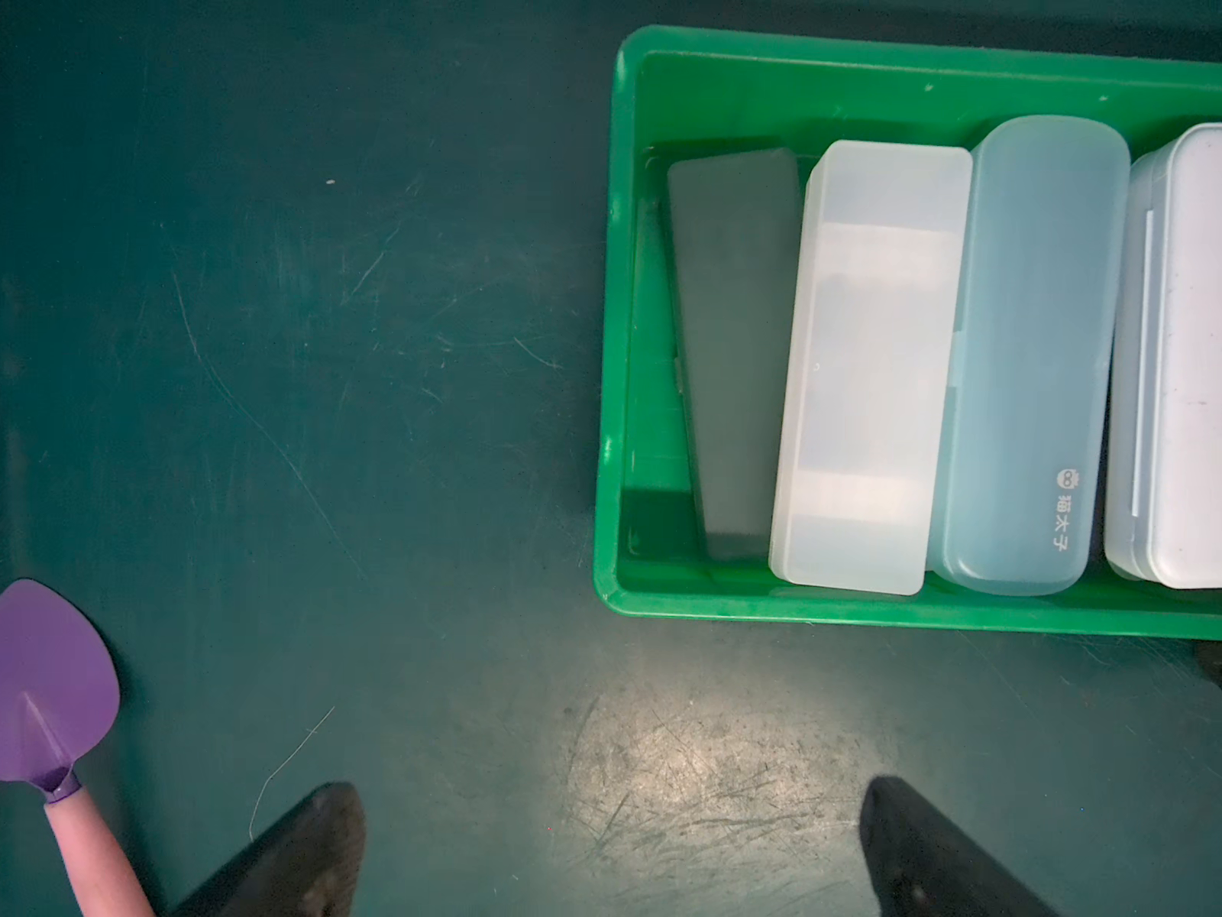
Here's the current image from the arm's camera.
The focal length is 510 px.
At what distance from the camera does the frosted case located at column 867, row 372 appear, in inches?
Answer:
9.7 in.
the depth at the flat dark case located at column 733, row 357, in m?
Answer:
0.271 m.
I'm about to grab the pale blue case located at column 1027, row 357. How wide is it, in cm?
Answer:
7.7 cm.
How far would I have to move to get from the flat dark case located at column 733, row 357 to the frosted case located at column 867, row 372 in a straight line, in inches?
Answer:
2.6 in.
